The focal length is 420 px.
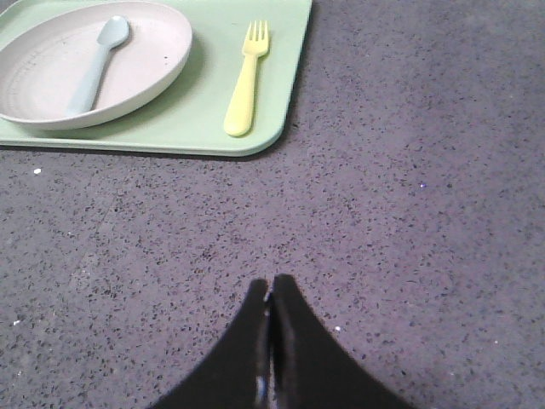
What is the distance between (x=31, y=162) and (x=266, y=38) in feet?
0.796

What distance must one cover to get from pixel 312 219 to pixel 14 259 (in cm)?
20.3

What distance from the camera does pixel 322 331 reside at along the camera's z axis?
0.278 feet

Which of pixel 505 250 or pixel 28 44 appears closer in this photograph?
pixel 505 250

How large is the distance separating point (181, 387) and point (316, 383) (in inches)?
0.84

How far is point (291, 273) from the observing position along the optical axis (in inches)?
10.04

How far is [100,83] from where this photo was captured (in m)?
0.398

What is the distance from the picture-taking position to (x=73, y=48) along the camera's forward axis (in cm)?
45.1

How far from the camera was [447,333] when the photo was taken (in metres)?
0.223

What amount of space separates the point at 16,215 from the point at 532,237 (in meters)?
0.348

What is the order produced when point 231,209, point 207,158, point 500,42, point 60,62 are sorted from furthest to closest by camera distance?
point 60,62 > point 500,42 > point 207,158 > point 231,209

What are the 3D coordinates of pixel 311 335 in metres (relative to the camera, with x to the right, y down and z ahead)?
(0.008, 0.028, 0.083)

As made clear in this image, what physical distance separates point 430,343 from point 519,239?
9.0 centimetres

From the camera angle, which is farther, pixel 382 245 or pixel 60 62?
pixel 60 62

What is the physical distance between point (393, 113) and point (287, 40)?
0.147 m

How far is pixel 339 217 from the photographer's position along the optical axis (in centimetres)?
27.7

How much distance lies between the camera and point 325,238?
0.268 metres

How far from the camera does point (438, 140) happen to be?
0.313 meters

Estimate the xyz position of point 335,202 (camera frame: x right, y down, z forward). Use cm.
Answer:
(4.5, 0.5, 28.6)

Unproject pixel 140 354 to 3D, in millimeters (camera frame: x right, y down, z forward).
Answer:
(-72, 88, 233)

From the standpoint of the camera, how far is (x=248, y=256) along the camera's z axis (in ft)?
0.872

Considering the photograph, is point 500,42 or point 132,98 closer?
point 132,98

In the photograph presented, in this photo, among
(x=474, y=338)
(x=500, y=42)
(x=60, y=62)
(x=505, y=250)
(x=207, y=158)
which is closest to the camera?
(x=474, y=338)
